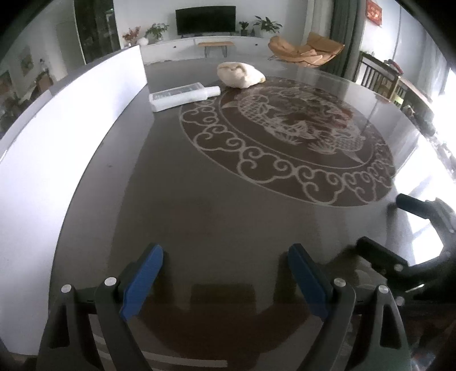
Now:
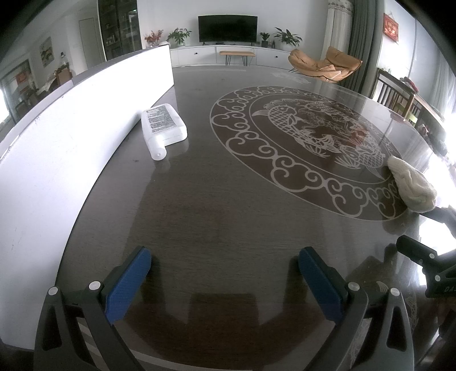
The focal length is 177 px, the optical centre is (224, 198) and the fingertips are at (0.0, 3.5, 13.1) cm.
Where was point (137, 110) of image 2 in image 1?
[111, 114]
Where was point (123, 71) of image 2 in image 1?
[98, 76]
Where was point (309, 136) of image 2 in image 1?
[280, 124]
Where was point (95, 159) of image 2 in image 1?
[74, 167]
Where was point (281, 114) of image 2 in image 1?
[252, 104]
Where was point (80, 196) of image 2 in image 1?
[63, 205]
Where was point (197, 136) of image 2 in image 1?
[167, 135]
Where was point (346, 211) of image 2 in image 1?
[318, 198]
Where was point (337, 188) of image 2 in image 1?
[309, 175]
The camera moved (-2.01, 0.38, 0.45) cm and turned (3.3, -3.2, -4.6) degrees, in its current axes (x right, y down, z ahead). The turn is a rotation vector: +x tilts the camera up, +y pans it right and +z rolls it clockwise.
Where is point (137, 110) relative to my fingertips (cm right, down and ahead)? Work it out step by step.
Same point in image 1: (111, 114)
Lens distortion: too large to triangulate
Depth ≈ 22.0 cm
Right of the camera ≈ -13.1 cm
Down from the camera ≈ -13.4 cm
Offset = (right, down, depth) - fingertips = (-13.1, -13.4, 22.0) - (0.0, 3.5, 13.1) = (-13.1, -16.9, 8.9) cm
Would closing now pinch that exact spot? no
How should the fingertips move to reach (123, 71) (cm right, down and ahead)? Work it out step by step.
Same point in image 1: (98, 76)
Lens distortion: too large to triangulate
Depth ≈ 15.6 cm
Right of the camera ≈ -13.0 cm
Down from the camera ≈ -16.5 cm
Offset = (right, down, depth) - fingertips = (-13.0, -16.5, 15.6) - (0.0, 3.5, 13.1) = (-13.0, -20.0, 2.5) cm
Would closing now pinch that exact spot? no
